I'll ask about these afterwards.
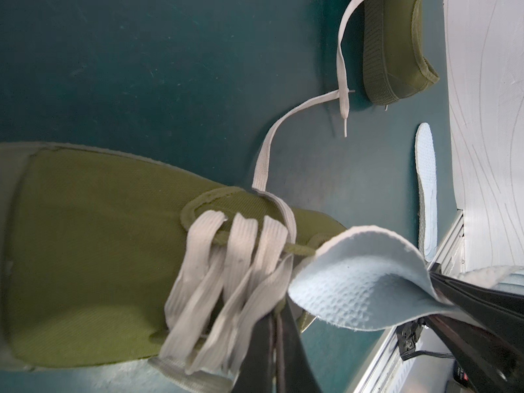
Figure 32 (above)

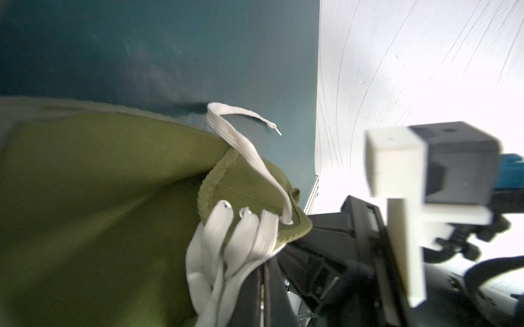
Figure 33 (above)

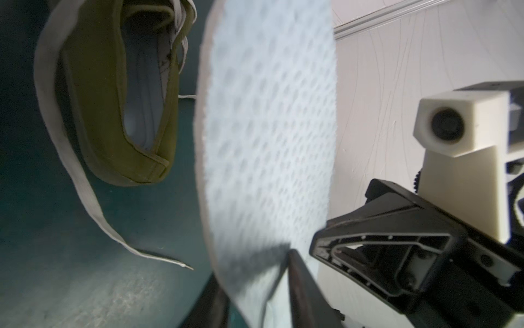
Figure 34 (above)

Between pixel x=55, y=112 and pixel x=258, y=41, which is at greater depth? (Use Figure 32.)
Pixel x=258, y=41, by depth.
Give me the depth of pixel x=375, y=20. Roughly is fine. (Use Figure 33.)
Somewhere near 39 centimeters.
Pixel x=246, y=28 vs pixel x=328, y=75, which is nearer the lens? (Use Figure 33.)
Pixel x=246, y=28 sits closer.
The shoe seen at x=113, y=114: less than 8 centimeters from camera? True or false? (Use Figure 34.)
False
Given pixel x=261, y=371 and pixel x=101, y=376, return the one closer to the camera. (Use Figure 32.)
Pixel x=261, y=371 is closer.
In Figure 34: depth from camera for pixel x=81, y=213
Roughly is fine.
Roughly 16 centimeters.
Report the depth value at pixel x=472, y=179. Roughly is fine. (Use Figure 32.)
Approximately 52 centimeters.
